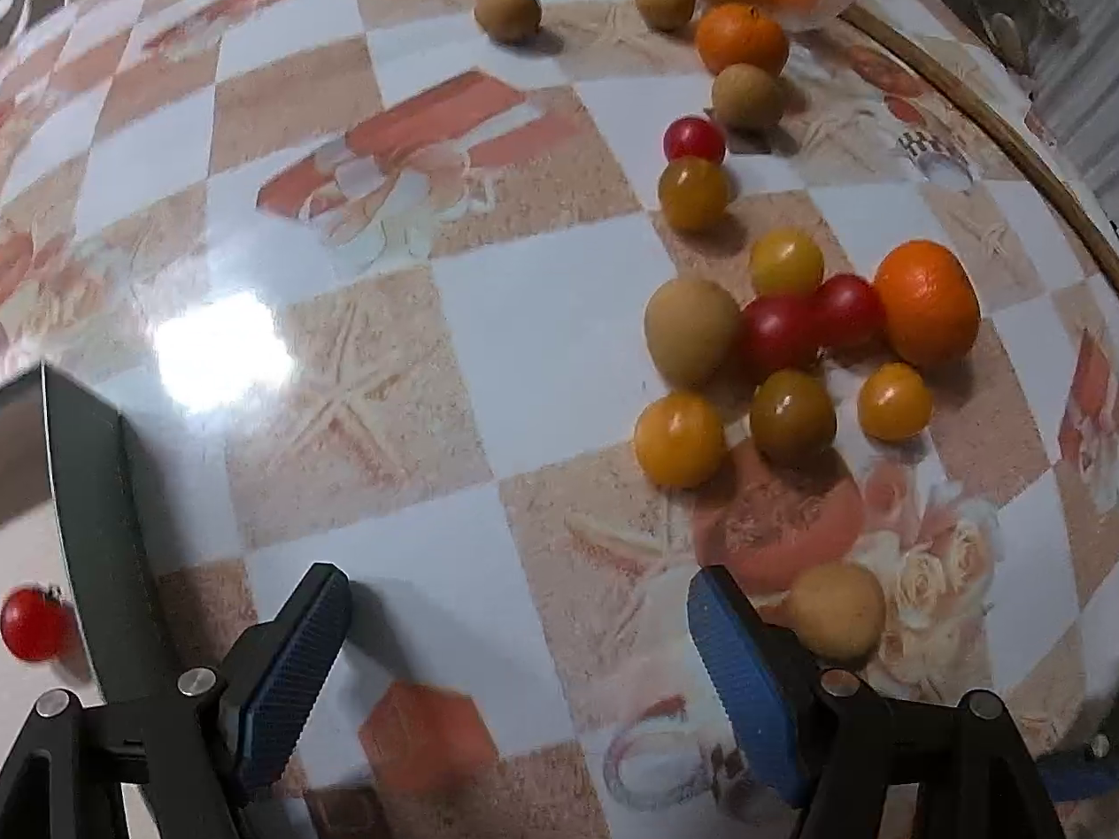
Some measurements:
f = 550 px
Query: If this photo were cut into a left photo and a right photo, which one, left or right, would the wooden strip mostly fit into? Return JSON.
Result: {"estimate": "right"}
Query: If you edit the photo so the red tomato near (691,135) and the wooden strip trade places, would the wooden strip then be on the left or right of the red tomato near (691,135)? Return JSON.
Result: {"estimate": "left"}
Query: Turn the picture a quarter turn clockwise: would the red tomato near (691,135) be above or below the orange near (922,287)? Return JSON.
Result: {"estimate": "above"}
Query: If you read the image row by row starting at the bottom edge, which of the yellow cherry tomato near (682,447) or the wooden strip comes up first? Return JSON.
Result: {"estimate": "the yellow cherry tomato"}
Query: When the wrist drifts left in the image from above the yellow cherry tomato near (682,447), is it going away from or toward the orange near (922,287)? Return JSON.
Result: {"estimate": "away from"}
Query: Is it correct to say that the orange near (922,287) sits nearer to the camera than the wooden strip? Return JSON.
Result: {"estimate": "yes"}
